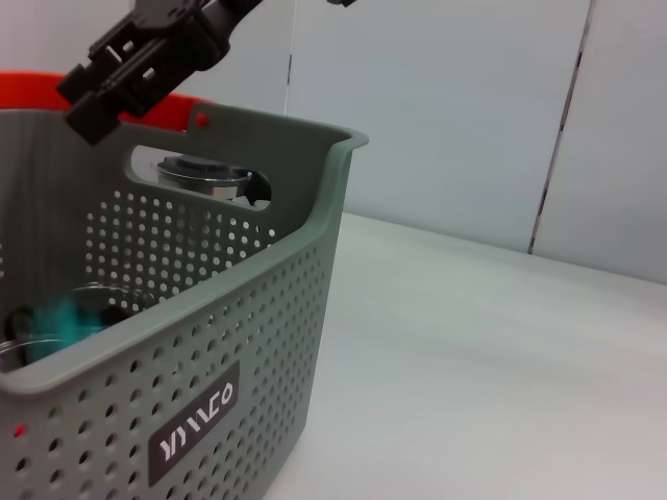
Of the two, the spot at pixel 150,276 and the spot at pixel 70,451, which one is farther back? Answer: the spot at pixel 150,276
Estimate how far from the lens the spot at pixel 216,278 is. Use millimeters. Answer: 222 mm
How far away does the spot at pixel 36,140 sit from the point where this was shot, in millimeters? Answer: 429 mm
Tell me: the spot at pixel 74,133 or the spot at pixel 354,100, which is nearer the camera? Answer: the spot at pixel 74,133
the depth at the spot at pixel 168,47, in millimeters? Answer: 341 mm
